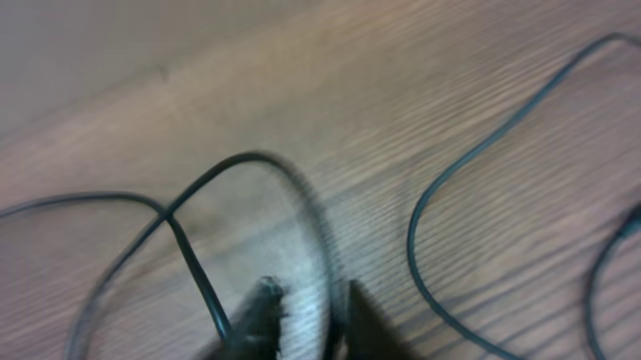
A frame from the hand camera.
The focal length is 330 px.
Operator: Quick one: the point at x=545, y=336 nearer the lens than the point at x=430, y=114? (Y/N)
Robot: Y
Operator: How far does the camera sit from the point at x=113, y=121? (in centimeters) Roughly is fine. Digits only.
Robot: 26
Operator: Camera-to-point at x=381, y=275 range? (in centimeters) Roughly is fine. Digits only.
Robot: 19
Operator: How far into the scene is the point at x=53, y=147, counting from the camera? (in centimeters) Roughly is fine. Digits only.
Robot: 25
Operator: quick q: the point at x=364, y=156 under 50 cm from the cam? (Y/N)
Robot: Y
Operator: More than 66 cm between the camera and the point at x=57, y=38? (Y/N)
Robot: N
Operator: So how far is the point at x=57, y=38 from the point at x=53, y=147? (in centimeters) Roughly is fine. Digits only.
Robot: 9
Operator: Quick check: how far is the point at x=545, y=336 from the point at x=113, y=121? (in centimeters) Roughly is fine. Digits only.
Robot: 32
